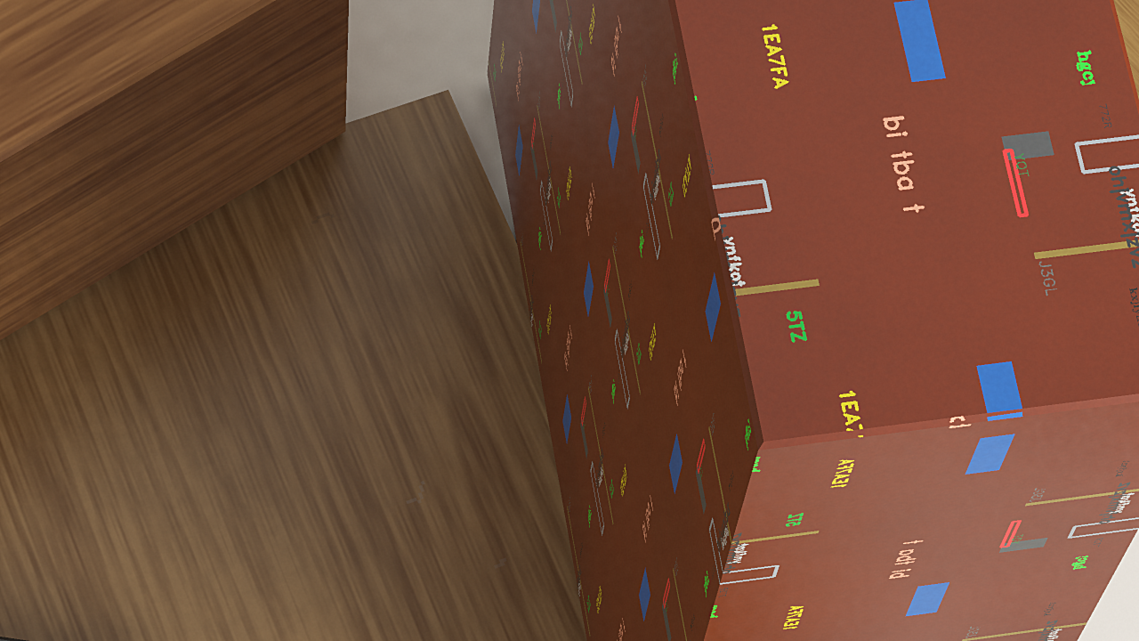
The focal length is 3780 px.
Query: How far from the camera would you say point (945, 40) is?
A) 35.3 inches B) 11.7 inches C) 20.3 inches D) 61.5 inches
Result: C
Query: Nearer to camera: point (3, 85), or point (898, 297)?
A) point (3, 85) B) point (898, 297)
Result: B
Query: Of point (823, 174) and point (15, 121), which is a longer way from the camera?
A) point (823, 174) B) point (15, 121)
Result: B
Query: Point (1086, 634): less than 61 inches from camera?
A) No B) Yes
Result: B
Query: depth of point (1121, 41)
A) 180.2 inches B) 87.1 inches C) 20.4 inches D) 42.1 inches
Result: C
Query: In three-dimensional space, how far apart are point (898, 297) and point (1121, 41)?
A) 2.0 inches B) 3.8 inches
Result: A
